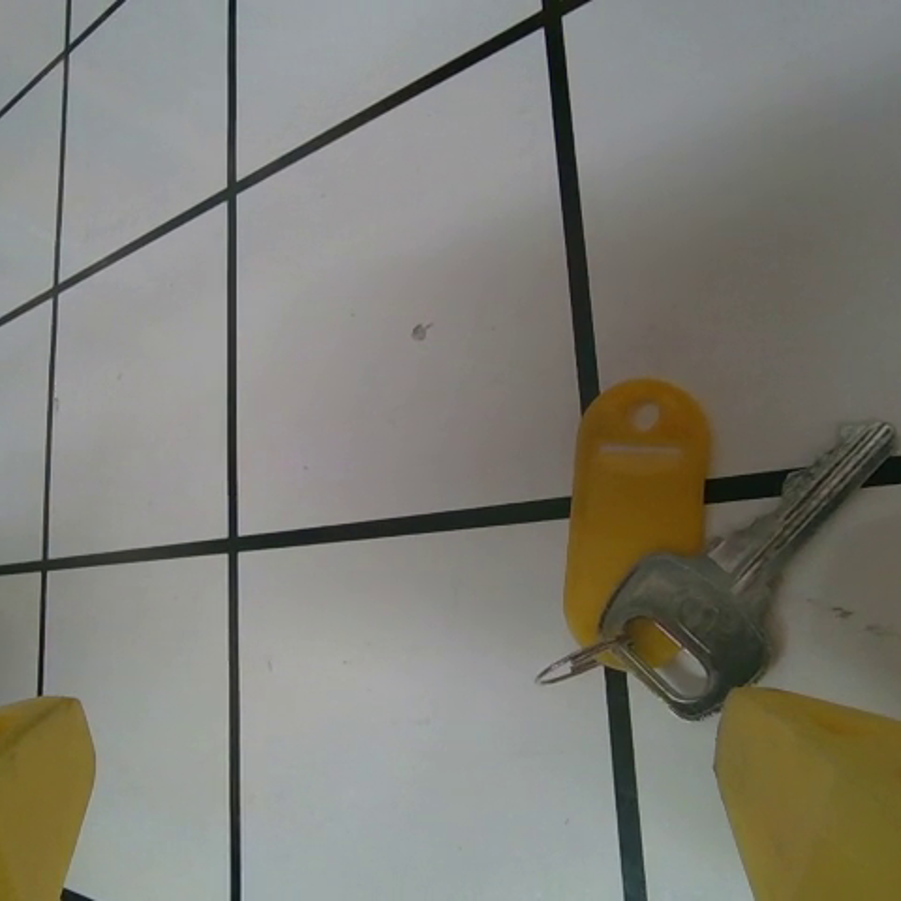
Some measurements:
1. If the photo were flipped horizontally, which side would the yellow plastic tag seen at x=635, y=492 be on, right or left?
left
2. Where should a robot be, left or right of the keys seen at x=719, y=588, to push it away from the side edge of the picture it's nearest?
right
